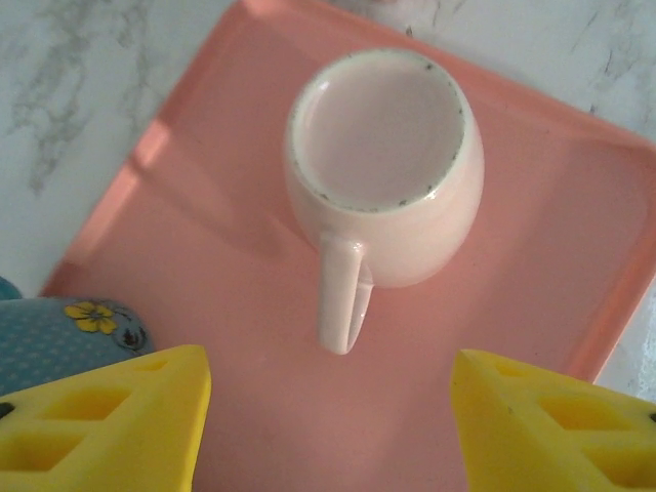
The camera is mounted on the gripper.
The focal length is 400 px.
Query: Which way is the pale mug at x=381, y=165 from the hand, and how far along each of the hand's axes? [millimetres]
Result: 14 millimetres to the right; 36 millimetres up; 42 millimetres forward
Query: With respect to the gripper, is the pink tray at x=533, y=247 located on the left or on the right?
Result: right
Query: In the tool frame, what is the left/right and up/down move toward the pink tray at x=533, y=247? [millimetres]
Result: 100 millimetres to the right; 26 millimetres down
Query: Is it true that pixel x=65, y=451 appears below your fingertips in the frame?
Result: yes
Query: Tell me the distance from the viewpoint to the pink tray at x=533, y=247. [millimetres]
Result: 198 millimetres
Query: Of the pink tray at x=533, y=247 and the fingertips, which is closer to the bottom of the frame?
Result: the fingertips
